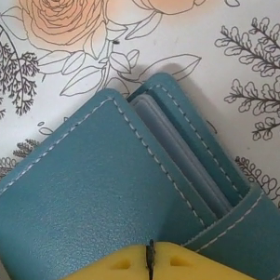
the dark teal folding wallet located at column 87, row 191 z-depth (millimeters) = 107
pixel column 177, row 125 z-depth (millimeters) = 105
pixel column 12, row 26 z-depth (millimeters) = 134
pixel column 237, row 146 z-depth (millimeters) = 105
pixel column 209, row 201 z-depth (millimeters) = 100
pixel column 267, row 199 z-depth (millimeters) = 96
